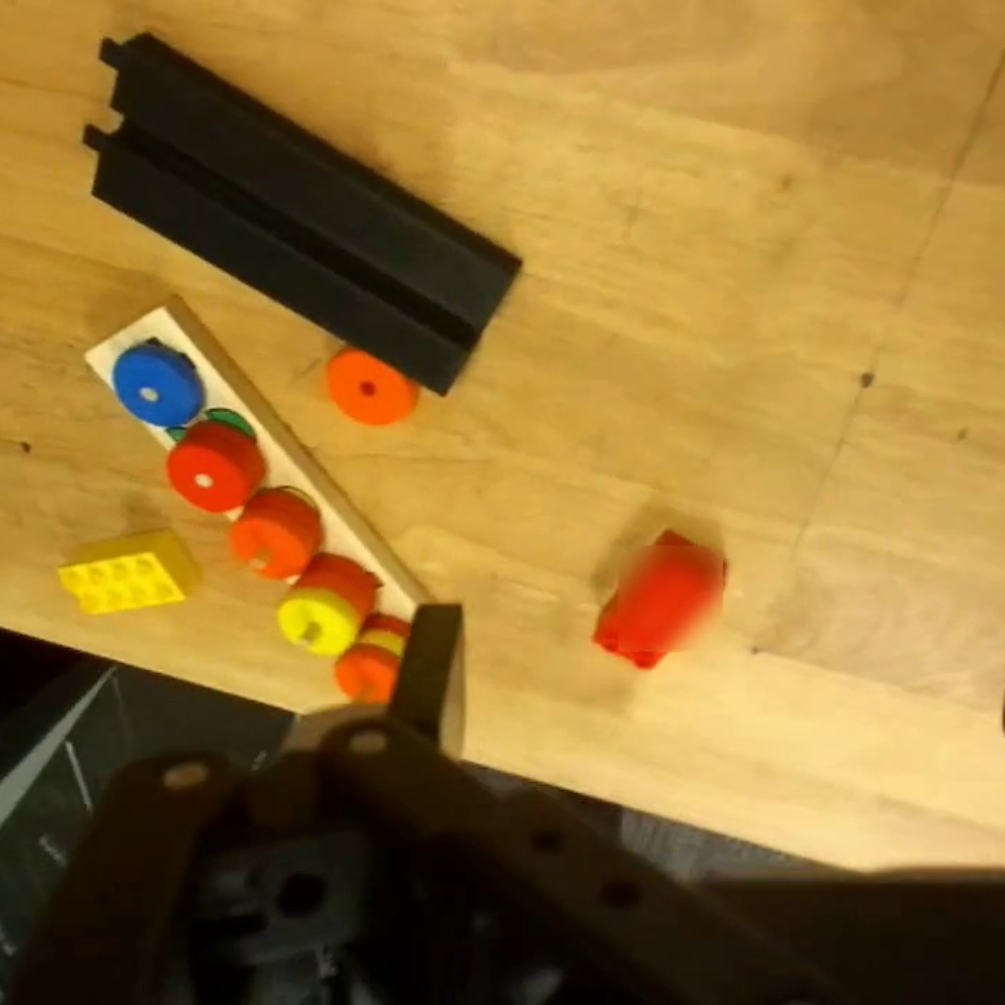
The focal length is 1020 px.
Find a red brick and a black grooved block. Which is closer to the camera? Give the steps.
Red brick: at (663, 599), depth ≈ 42.9 cm
Black grooved block: at (307, 225), depth ≈ 36.9 cm
Compare the depths: 36.9 < 42.9
Closer: black grooved block
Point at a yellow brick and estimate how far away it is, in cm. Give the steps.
Position in the image: (130, 571)
Opposite edges: (62, 584), (193, 563)
Apparent size = √((193 - 62)² + (584 - 563)²) = 133 px
True size ≈ 6.9 cm
Depth = focal length · true size / apparent size = 1020 · 6.9 / 133 = 52.9 cm
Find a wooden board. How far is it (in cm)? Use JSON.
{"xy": [341, 535], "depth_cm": 47.1}
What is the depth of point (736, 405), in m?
0.391
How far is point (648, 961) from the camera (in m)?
0.075
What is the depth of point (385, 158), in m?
0.362
